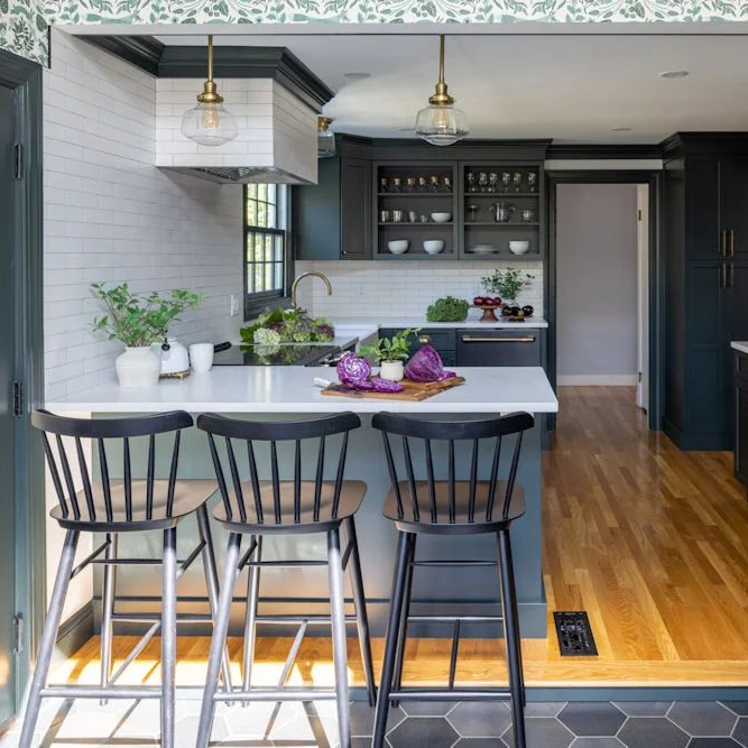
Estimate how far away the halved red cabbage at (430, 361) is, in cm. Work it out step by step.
Edge pixels: (404, 375), (456, 375)
Actual size ≈ 19.0 cm
Size in pixels = 456 − 404 = 52 px
Focal length ≈ 920 px
Distance from the camera = focal length × actual size ÷ size in pixels = 920 × 19.0 ÷ 52 = 336.2 cm
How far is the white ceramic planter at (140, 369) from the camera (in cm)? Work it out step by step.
Edge pixels: (114, 367), (161, 367)
Actual size ≈ 17.1 cm
Size in pixels = 161 − 114 = 47 px
Distance from the camera = focal length × actual size ÷ size in pixels = 920 × 17.1 ÷ 47 = 334.7 cm
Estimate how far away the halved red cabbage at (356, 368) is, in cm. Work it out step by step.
Edge pixels: (353, 351), (353, 389)
Actual size ≈ 13.0 cm
Size in pixels = 389 − 351 = 38 px
Distance from the camera = focal length × actual size ÷ size in pixels = 920 × 13.0 ÷ 38 = 314.7 cm
